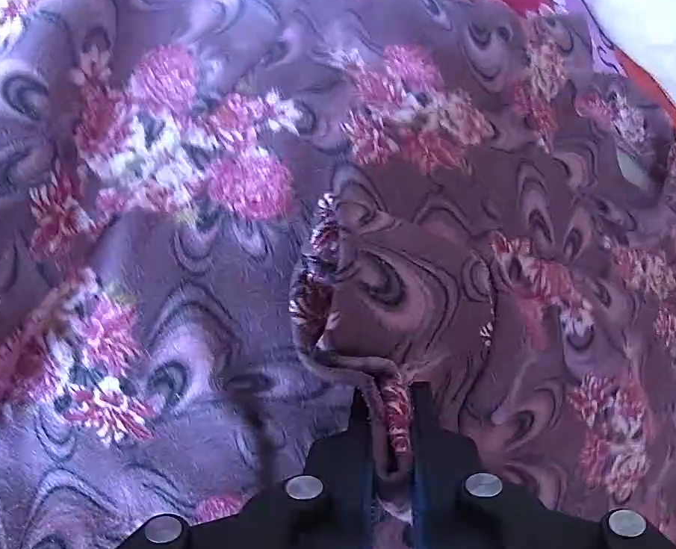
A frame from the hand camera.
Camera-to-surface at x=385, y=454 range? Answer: 10.0cm
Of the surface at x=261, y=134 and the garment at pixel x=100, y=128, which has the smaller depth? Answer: the garment at pixel x=100, y=128
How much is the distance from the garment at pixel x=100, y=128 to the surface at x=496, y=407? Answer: 15.4cm
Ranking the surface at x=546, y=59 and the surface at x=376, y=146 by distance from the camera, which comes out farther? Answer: the surface at x=546, y=59
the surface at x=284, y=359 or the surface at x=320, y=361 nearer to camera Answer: the surface at x=320, y=361
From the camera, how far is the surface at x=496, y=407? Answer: 14.5cm
